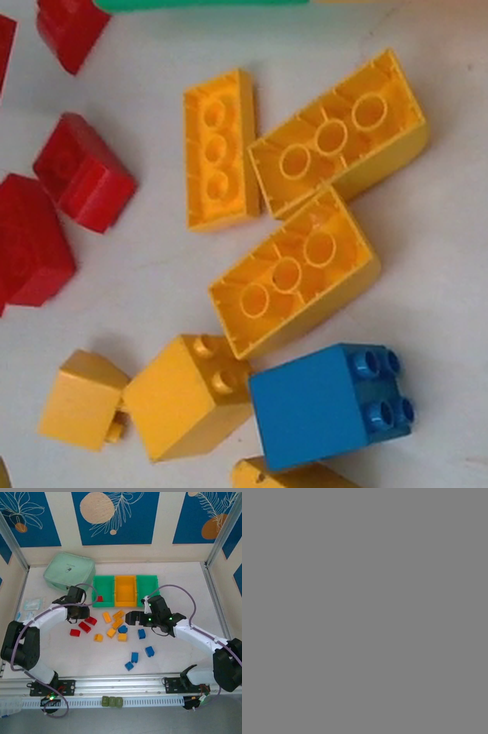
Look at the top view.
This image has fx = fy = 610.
From where the picture was taken, the blue brick at (330, 400) is about 183 mm away.
Along the camera's viewing axis, the spot at (52, 434) is 269 mm out.
Of the two, the spot at (95, 188) and the spot at (400, 155), the one nearest the camera is the spot at (400, 155).
In this photo, of the spot at (258, 249) and the spot at (50, 369), the one closer to the camera is the spot at (258, 249).
Going straight from the blue brick at (330, 400) to the spot at (52, 434) covers 144 mm.
The spot at (95, 188) and the spot at (245, 59) sit about 90 mm from each other.
Relative to the camera, the spot at (245, 59) sits at a depth of 271 mm.
